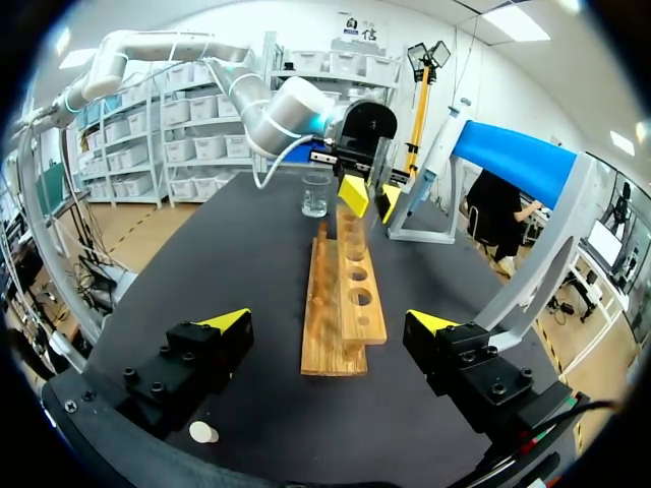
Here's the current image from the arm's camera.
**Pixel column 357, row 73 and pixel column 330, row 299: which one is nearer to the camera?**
Pixel column 330, row 299

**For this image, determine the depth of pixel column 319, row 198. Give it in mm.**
459mm

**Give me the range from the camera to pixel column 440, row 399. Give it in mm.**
161mm

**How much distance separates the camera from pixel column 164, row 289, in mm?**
249mm

